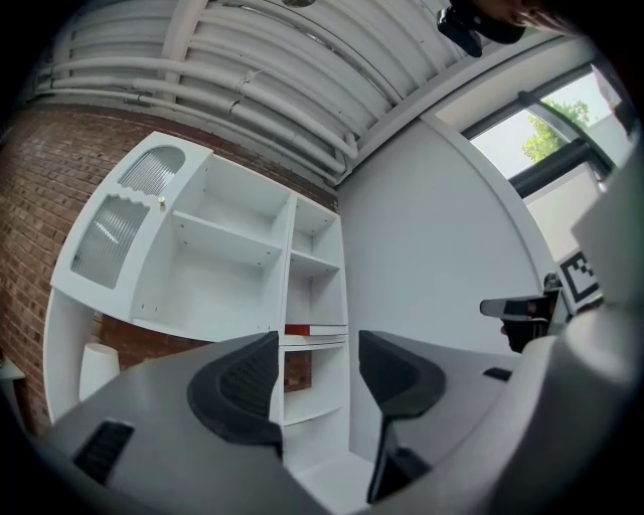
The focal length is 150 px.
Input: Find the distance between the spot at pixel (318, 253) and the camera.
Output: roughly 88.0 centimeters
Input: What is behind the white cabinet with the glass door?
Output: A brick wall
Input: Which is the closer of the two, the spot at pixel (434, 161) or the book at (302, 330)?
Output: the book at (302, 330)
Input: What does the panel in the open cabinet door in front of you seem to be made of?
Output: It seems to be made of ribbed, see-through glass or plastic.
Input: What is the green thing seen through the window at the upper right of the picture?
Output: Tree
